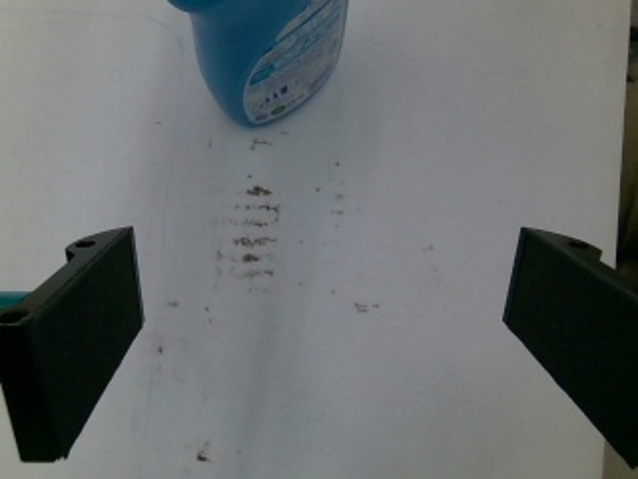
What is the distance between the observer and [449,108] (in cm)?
29.1

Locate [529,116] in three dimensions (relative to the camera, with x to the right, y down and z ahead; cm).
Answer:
(13.6, -8.0, 29.2)

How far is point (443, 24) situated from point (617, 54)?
11.3 centimetres

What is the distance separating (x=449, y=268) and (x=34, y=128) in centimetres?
29.7

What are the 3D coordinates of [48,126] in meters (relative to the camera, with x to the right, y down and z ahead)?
(-0.188, -0.078, 0.283)

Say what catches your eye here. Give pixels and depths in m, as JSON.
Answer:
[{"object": "bottle", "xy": [278, 54], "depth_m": 0.209}]

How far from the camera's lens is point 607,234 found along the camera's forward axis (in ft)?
0.95

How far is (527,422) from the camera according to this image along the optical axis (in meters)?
0.28

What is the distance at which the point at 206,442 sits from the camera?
0.904ft

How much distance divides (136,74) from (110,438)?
24.6 centimetres

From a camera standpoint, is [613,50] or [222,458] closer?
[222,458]

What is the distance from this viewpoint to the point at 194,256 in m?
0.28

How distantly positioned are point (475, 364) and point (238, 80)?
8.75 inches

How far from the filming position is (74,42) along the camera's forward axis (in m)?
0.29

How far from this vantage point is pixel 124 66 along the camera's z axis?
0.942 feet

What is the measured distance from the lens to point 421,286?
0.932 feet
